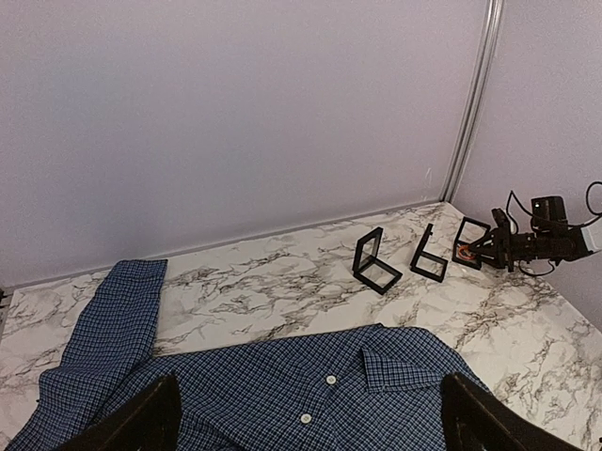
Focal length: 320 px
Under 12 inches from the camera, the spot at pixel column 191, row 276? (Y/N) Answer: N
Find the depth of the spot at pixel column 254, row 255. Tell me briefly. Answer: Around 24.0 inches.
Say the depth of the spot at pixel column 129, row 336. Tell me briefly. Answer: The depth is 15.5 inches.
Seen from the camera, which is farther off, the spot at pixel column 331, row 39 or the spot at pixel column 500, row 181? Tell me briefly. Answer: The spot at pixel column 500, row 181 is further.
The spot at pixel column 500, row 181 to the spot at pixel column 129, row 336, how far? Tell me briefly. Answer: My estimate is 35.1 inches.
